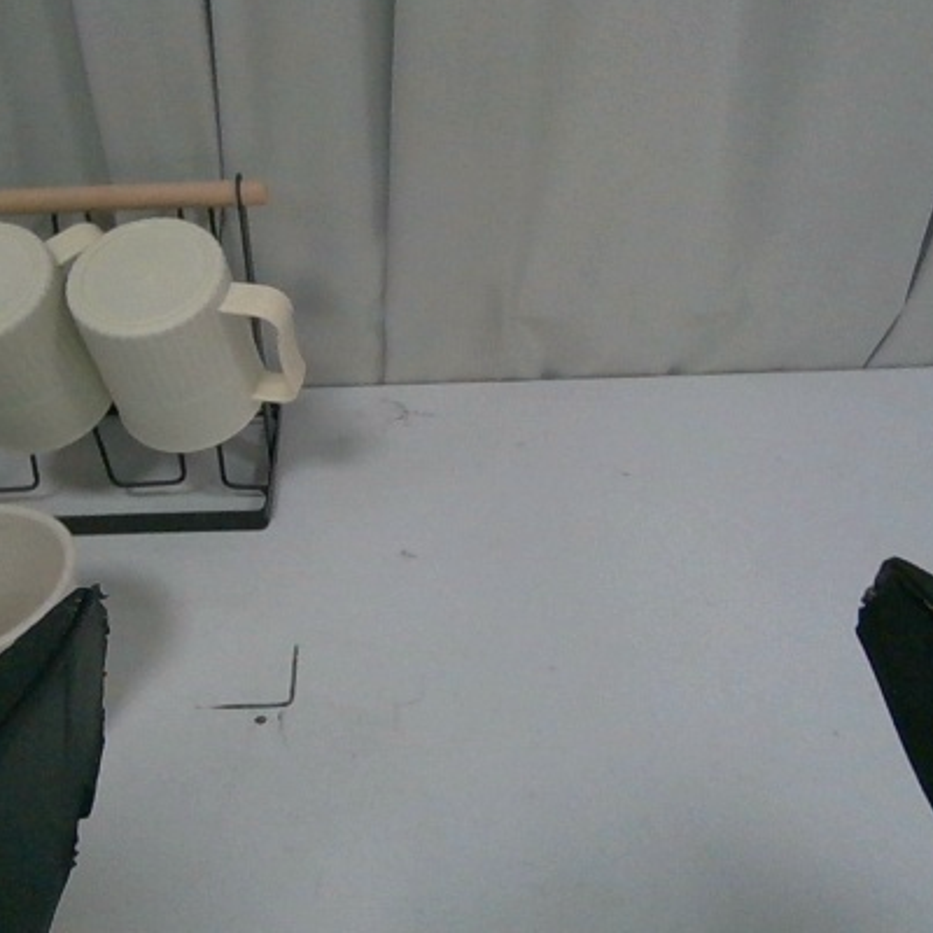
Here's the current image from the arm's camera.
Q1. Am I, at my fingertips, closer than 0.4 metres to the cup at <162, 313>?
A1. yes

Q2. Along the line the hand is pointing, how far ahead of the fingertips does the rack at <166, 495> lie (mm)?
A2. around 348 millimetres

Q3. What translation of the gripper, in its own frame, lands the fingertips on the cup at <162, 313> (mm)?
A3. left 102 millimetres / down 109 millimetres / forward 296 millimetres

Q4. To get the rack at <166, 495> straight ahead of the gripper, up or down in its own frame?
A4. down

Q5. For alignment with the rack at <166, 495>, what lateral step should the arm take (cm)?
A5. left 12.6 centimetres

